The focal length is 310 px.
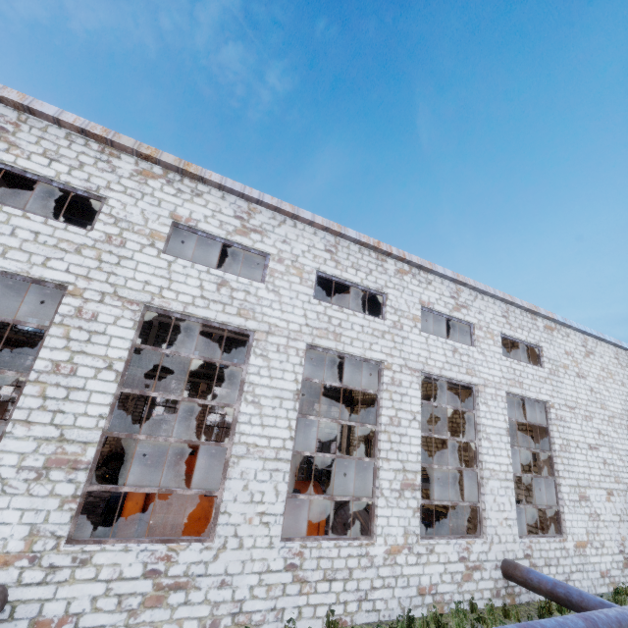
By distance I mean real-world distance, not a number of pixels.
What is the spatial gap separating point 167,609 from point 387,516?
581 centimetres

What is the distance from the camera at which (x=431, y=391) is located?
69.7ft

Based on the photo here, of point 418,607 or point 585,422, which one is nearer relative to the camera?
point 418,607

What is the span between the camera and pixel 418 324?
11734 millimetres

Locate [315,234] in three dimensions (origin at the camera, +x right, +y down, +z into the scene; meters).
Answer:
(0.05, -2.74, 10.77)

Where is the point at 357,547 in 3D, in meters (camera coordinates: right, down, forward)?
(1.19, 6.35, 8.55)

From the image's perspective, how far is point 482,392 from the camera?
40.1 ft

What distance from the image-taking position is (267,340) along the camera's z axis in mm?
9016

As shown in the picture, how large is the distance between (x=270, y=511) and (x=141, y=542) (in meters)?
2.83

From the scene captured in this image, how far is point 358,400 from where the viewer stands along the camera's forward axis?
93.8ft

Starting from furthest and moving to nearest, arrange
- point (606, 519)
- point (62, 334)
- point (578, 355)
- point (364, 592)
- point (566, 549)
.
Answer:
point (578, 355) → point (606, 519) → point (566, 549) → point (364, 592) → point (62, 334)

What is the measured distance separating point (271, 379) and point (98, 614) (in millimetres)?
5654

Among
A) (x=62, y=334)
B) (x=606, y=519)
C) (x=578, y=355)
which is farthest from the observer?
(x=578, y=355)

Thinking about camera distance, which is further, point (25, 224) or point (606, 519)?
point (606, 519)

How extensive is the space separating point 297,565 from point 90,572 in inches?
176

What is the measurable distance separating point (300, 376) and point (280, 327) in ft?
5.11

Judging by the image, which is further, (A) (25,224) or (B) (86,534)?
(B) (86,534)

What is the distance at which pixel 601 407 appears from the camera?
51.1ft

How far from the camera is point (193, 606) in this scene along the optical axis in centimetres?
671

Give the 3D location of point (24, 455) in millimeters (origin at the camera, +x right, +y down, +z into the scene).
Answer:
(-5728, 2801, 6203)

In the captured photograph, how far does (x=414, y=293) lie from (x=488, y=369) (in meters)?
4.45

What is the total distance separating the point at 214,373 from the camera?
970 inches

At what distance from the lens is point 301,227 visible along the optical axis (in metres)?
10.6
